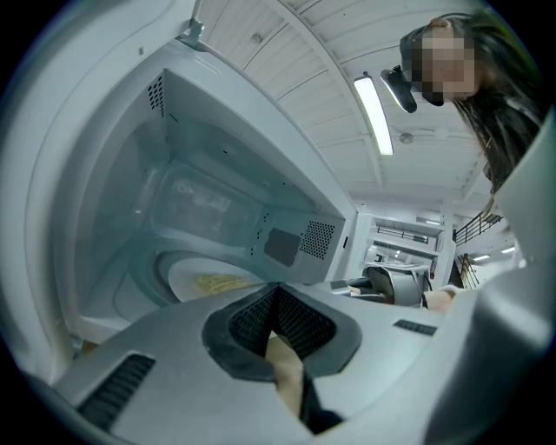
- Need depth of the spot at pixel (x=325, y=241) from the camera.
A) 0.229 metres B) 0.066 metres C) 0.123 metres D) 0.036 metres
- A
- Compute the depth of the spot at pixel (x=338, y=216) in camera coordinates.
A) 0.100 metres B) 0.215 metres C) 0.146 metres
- B
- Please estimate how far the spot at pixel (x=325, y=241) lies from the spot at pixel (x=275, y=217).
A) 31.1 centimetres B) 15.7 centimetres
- B
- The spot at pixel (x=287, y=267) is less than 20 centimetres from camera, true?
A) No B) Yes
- A
